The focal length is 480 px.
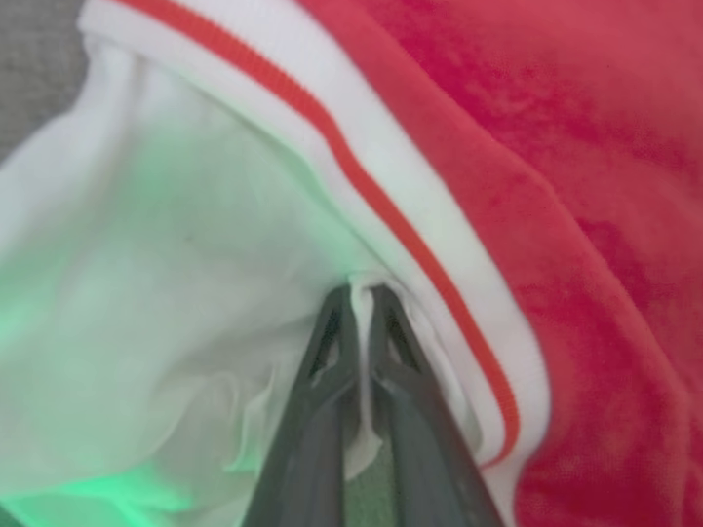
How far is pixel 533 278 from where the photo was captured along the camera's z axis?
0.103 metres

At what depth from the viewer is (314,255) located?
9.5 cm

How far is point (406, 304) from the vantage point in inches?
3.95

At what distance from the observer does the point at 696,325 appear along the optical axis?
0.421 feet

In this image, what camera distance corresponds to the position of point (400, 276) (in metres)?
0.101

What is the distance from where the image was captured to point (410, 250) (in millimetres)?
98

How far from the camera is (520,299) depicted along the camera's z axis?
0.104 metres

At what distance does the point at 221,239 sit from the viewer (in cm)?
8.9
